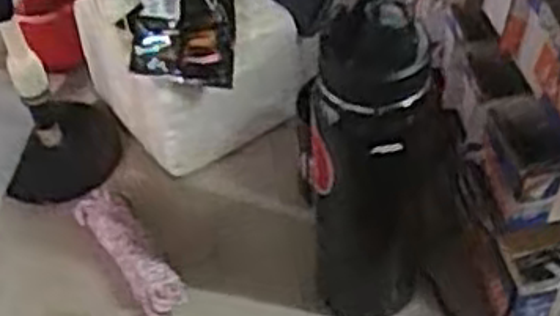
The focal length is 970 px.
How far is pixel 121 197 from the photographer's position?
83.9cm

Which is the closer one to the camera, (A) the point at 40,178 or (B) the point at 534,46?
(B) the point at 534,46

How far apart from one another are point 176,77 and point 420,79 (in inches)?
10.09

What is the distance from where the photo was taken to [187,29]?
806 mm

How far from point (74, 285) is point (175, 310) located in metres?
0.088

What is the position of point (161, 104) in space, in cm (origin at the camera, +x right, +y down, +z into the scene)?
(-9.7, -4.4, 80.9)

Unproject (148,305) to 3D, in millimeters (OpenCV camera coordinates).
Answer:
(-99, 113, 755)

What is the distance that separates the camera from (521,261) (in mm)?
770

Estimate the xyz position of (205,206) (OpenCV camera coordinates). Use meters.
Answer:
(-0.063, 0.042, 0.843)

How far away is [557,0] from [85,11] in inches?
15.58

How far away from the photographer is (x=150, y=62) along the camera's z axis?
760mm

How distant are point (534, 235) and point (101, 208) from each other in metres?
0.348

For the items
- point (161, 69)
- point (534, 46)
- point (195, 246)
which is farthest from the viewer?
point (195, 246)

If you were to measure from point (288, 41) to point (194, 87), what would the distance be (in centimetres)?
10.3

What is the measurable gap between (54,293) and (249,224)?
16.6 cm

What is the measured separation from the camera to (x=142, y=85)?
78.9 cm

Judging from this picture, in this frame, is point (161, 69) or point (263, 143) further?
point (263, 143)

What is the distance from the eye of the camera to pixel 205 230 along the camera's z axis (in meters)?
0.841

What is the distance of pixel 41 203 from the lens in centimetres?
85.8

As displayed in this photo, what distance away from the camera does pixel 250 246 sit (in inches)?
32.88

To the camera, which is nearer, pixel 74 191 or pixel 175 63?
pixel 175 63

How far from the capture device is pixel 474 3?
72.7 centimetres

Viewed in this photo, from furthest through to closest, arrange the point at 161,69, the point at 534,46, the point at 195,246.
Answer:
the point at 195,246 → the point at 161,69 → the point at 534,46
